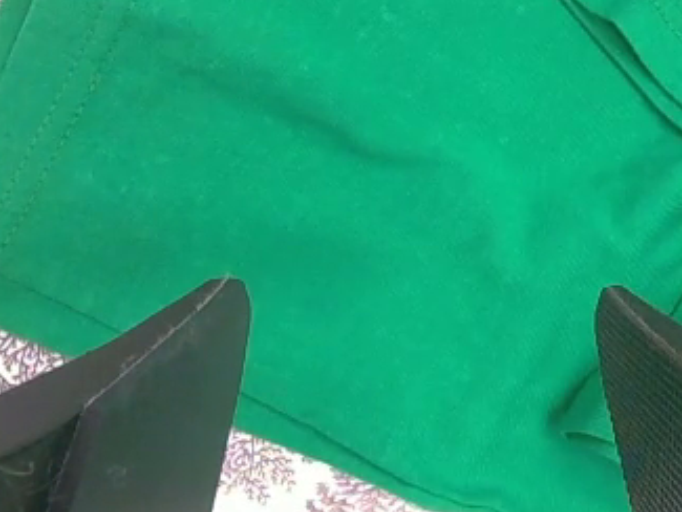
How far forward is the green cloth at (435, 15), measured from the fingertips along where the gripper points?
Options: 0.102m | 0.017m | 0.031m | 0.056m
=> 0.102m
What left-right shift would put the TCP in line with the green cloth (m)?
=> right: 0.004m
